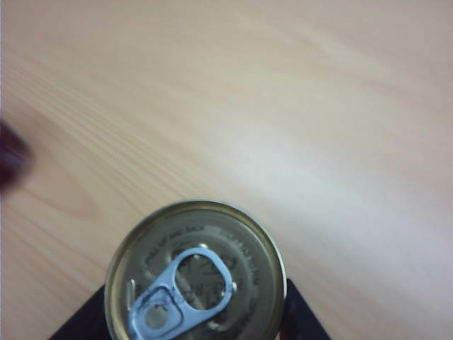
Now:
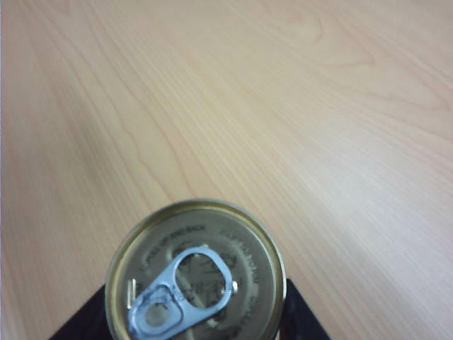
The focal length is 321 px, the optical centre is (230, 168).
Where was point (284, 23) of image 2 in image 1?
out of view
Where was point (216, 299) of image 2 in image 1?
moved
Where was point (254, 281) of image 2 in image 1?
moved
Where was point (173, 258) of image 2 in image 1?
moved
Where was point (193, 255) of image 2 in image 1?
moved
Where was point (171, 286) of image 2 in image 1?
moved
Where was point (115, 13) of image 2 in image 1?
out of view
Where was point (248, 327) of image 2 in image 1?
moved
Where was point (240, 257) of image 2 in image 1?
moved
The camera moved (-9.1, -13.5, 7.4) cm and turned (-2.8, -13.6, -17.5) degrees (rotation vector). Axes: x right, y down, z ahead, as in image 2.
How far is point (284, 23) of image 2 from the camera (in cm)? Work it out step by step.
Match in image 1: out of view, so can't triangulate
Depth ≈ 33.8 cm
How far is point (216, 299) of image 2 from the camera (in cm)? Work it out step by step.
Match in image 1: it moved, so can't triangulate
Depth ≈ 9.3 cm
